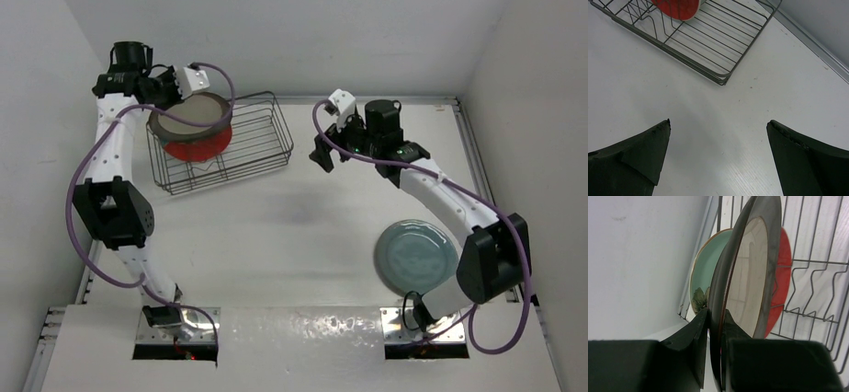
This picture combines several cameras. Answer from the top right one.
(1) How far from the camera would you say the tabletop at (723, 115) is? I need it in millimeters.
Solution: roughly 380 millimeters
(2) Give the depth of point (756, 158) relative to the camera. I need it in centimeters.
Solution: roughly 35.2 centimeters
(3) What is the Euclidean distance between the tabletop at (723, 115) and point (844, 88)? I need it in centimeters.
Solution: roughly 31.9 centimeters
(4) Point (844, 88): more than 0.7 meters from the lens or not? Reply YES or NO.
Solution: NO
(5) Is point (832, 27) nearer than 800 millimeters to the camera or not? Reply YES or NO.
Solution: YES
